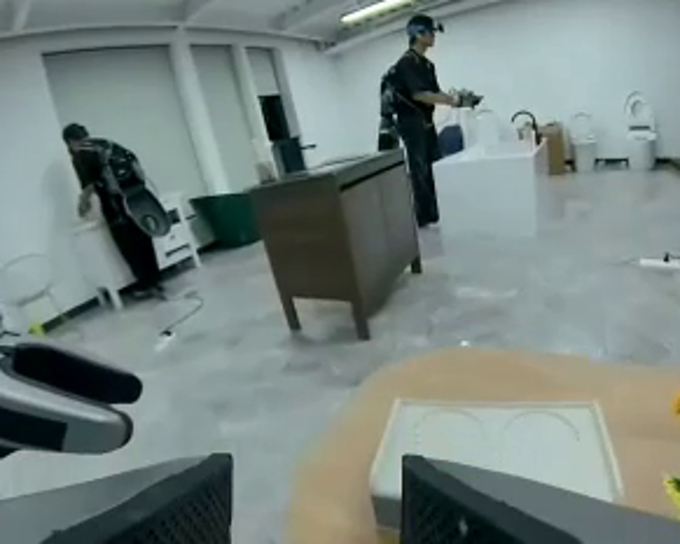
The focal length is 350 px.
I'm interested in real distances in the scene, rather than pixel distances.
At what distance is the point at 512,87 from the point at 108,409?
5.921 metres

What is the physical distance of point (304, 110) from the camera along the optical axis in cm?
529.9

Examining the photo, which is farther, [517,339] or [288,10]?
[288,10]

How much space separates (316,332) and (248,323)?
1.651 feet

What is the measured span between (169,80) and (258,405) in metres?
4.107

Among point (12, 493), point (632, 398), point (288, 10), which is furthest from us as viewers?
point (288, 10)

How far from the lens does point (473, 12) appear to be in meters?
4.447

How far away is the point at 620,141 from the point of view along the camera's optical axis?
4139 mm

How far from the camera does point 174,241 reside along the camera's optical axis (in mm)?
3330

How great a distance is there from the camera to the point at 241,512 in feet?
2.783

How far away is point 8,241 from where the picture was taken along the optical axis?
7.566ft

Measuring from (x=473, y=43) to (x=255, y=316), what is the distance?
16.834 feet

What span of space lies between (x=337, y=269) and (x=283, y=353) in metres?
0.492

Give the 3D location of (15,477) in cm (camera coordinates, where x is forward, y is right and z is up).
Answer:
(98.7, -134.8, -85.8)

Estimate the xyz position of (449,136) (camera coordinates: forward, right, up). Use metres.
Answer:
(4.735, 1.551, 1.901)

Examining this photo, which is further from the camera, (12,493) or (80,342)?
(80,342)

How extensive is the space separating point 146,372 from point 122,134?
114.76 inches

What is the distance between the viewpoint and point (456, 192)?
2562 mm

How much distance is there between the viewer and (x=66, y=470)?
1030 millimetres

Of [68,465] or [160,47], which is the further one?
[160,47]

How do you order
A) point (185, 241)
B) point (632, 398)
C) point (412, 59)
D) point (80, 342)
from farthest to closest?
point (185, 241) → point (412, 59) → point (80, 342) → point (632, 398)

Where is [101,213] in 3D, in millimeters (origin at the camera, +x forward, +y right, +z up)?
(2741, -2123, 547)

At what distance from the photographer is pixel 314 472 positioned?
43.8cm
